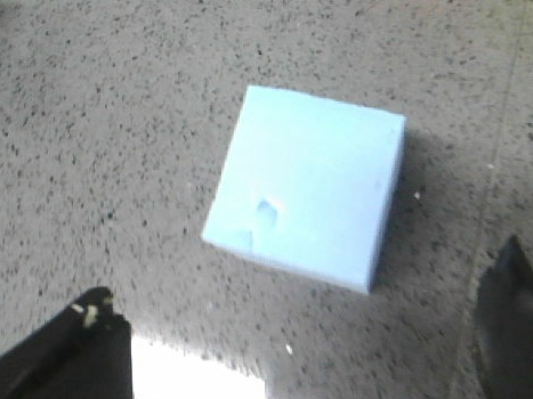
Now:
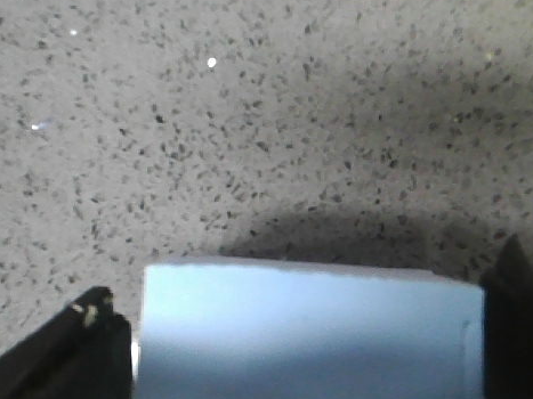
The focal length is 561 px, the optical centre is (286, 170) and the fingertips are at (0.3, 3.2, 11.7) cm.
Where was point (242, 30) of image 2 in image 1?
[318, 8]
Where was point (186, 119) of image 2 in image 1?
[275, 54]
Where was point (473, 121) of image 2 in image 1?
[446, 80]
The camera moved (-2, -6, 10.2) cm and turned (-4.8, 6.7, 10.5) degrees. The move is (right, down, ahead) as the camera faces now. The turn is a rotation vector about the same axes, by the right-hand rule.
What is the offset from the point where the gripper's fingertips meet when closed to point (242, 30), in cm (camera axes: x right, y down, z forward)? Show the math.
In image 1: (318, 8)
Lens distortion: small
With the camera's turn undone = (318, 8) rotated by (4.8, -6.7, -10.5) degrees = (217, -42)
Shift in y = -42 − 30 = -72 px
Pixels from centre = -42 − 170 = -212 px
Depth = (focal length × move down − pixels from centre × move ahead) ÷ shift = (561 × (-6) − (-212) × 10.2) ÷ (-72) = (-3366 − (-2162.4)) ÷ (-72) = -1203.6 ÷ (-72) = 16.7 cm
Right of the camera = (x − centre x) × depth ÷ focal length = (242 − 286) × 16.7 ÷ 561 = -1.3 cm
Down from the camera = (y − centre y) × depth ÷ focal length = (30 − 170) × 16.7 ÷ 561 = -4.2 cm
Offset = (right, down, depth) − fingertips = (-1.3, -4.2, 16.7) − (0.3, 3.2, 11.7) = (-1.6, -7.4, 5.0) cm
Between the fingers? no
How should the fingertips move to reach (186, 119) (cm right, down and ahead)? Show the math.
In image 1: (275, 54)
Lens distortion: small
With the camera's turn undone = (275, 54) rotated by (4.8, -6.7, -10.5) degrees = (182, 13)
Shift in y = 13 − 119 = -106 px
Pixels from centre = 13 − 170 = -157 px
Depth = (focal length × move down − pixels from centre × move ahead) ÷ shift = (561 × (-6) − (-157) × 10.2) ÷ (-106) = (-3366 − (-1601.4)) ÷ (-106) = -1764.6 ÷ (-106) = 16.6 cm
Right of the camera = (x − centre x) × depth ÷ focal length = (186 − 286) × 16.6 ÷ 561 = -3.0 cm
Down from the camera = (y − centre y) × depth ÷ focal length = (119 − 170) × 16.6 ÷ 561 = -1.5 cm
Offset = (right, down, depth) − fingertips = (-3.0, -1.5, 16.6) − (0.3, 3.2, 11.7) = (-3.3, -4.7, 4.9) cm
Between the fingers? no
